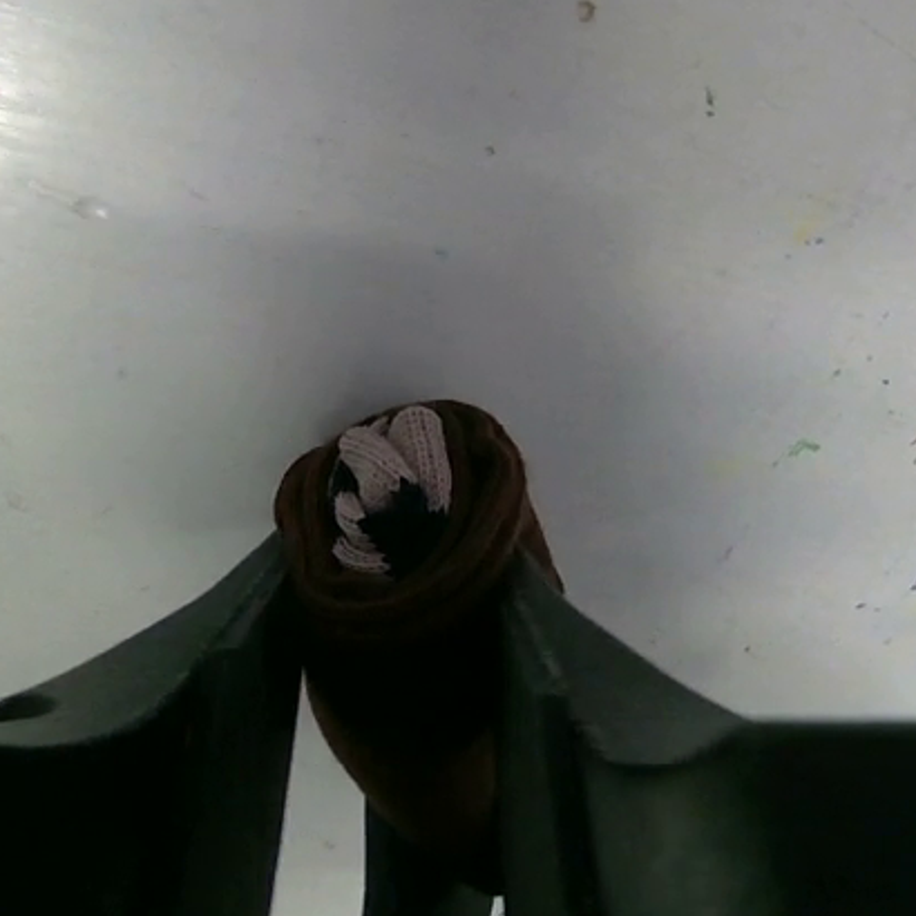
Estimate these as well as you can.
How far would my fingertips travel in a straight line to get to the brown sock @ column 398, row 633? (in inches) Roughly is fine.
Estimated at 1 in.

